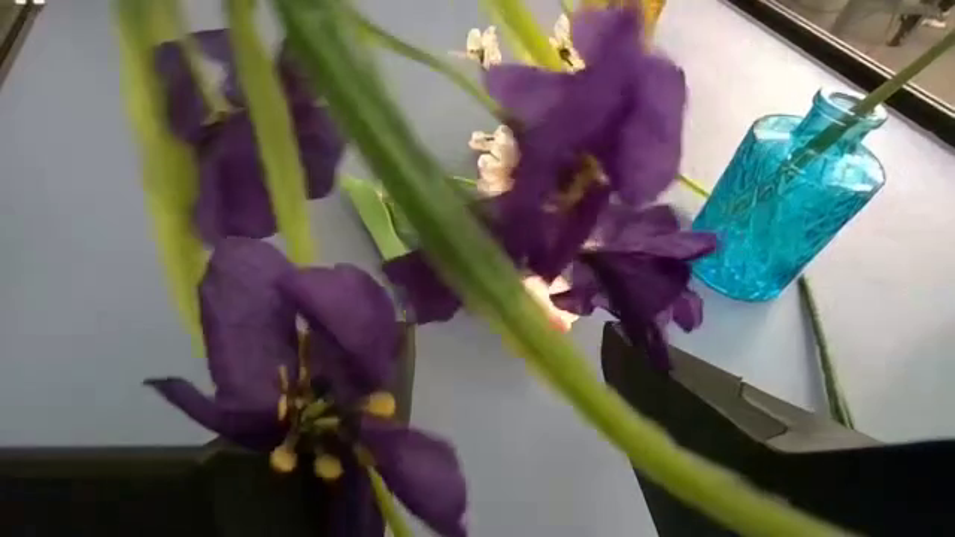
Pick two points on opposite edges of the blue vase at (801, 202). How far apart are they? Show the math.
True size ≈ 6.4 cm
Opposite edges: (741, 145), (835, 234)
Size in the image = √((835 - 741)² + (234 - 145)²) = 129 px
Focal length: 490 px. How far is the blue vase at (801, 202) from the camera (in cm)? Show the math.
Depth = focal length × true size / size in the image = 490 × 6.4 / 129 = 24.3 cm
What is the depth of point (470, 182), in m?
0.32
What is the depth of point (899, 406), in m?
0.24
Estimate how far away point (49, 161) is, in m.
0.29
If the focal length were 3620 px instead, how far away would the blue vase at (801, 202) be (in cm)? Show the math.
Depth = focal length × true size / size in the image = 3620 × 6.4 / 129 = 179.6 cm
